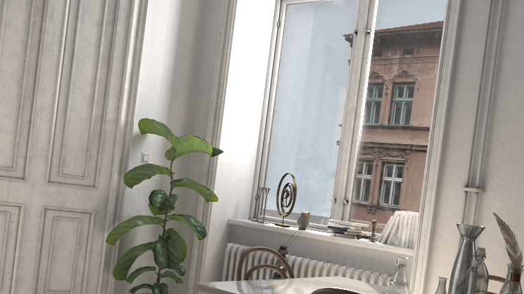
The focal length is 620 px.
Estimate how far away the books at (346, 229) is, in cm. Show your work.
Endpoints: (327, 228), (361, 230)
Real size ≈ 24.5 cm
Apparent size = √((361 - 327)² + (230 - 228)²) = 34 px
Depth = focal length · real size / apparent size = 620 · 24.5 / 34 = 446.8 cm
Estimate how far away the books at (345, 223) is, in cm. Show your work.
Endpoints: (328, 222), (367, 227)
Real size ≈ 29.4 cm
Apparent size = √((367 - 328)² + (227 - 222)²) = 39 px
Depth = focal length · real size / apparent size = 620 · 29.4 / 39 = 467.4 cm
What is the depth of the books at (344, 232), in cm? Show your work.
Endpoints: (328, 231), (360, 233)
Real size ≈ 23.4 cm
Apparent size = √((360 - 328)² + (233 - 231)²) = 32 px
Depth = focal length · real size / apparent size = 620 · 23.4 / 32 = 453.4 cm
